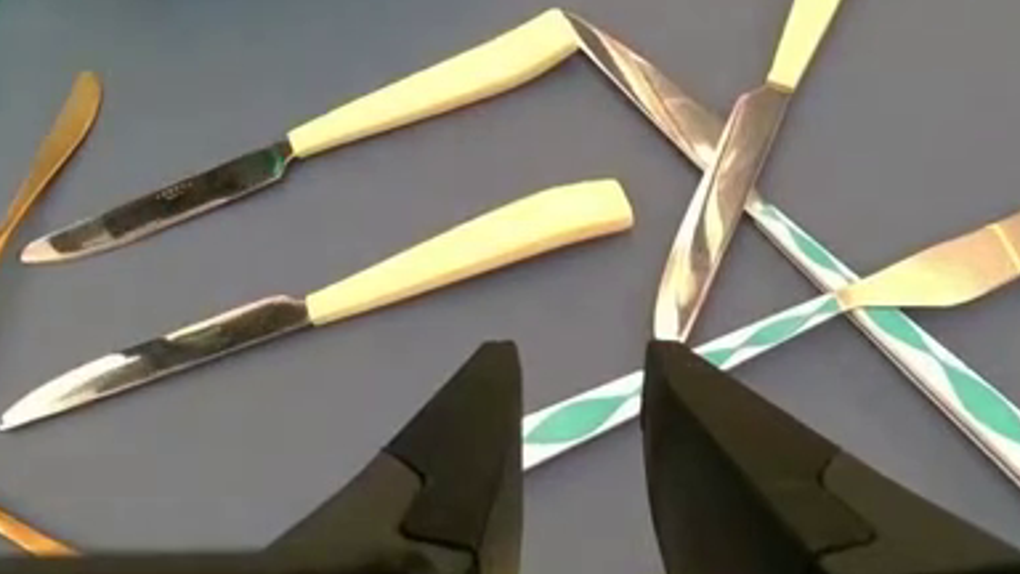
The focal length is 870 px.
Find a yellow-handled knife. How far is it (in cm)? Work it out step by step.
Location: (317, 304)
Edge pixels: (35, 389), (626, 196)
Apparent size = sqrt((626 - 35)^2 + (389 - 196)^2) = 622 px
Actual size: about 20.5 cm
Depth = focal length * actual size / apparent size = 870 * 20.5 / 622 = 28.7 cm
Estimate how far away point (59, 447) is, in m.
0.274
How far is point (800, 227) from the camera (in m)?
0.278
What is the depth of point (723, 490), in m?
0.077
